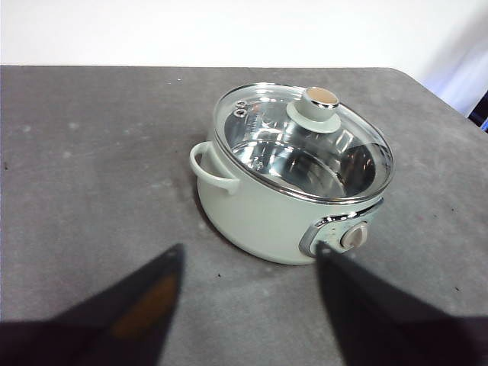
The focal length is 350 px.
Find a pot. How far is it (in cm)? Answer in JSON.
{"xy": [293, 179], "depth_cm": 53.9}
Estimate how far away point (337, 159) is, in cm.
52.7
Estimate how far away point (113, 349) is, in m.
0.08
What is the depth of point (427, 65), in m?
1.18
